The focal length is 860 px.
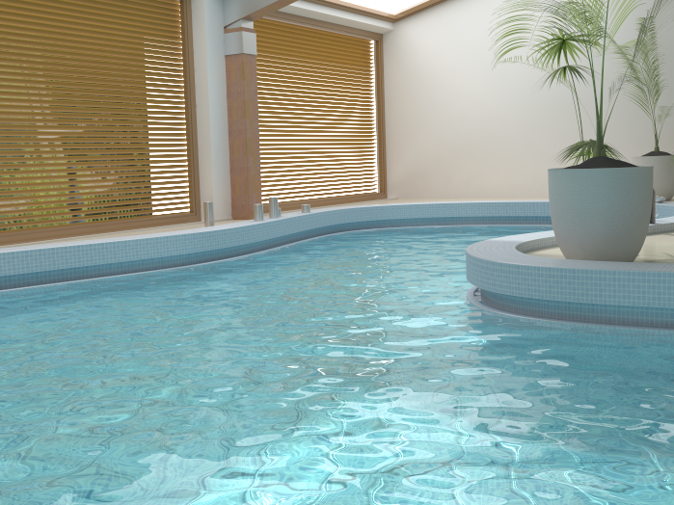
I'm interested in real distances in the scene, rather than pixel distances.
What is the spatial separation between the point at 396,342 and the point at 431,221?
312 inches

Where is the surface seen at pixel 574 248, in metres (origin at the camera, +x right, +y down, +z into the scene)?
(1.54, -0.03, 5.62)

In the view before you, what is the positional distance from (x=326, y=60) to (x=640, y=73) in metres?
4.99

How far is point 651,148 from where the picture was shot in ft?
44.1

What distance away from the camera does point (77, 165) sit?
32.1ft

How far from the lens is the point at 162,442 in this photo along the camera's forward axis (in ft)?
10.3

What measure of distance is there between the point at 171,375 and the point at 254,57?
7.88 m

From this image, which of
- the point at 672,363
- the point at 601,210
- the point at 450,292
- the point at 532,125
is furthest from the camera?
the point at 532,125

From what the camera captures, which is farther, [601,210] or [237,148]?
[237,148]

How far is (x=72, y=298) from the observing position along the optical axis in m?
6.68

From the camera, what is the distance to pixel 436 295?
20.7 feet

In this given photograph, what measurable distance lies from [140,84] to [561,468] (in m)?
8.89

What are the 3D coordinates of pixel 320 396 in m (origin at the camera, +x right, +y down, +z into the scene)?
(-0.07, 0.62, 3.71)

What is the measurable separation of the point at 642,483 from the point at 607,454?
0.85 ft

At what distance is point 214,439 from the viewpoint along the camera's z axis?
10.4 ft

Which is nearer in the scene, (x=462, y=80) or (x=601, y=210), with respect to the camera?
(x=601, y=210)

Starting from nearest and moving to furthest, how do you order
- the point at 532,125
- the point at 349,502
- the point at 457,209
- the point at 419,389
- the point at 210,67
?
the point at 349,502
the point at 419,389
the point at 210,67
the point at 457,209
the point at 532,125

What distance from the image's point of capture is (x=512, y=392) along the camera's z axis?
12.1 feet

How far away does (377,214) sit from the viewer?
1226 cm

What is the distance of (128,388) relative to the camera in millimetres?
3913

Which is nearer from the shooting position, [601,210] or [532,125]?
[601,210]

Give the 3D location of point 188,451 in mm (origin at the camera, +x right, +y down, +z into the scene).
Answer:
(-530, 709, 3042)

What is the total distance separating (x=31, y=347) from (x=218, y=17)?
23.8 feet
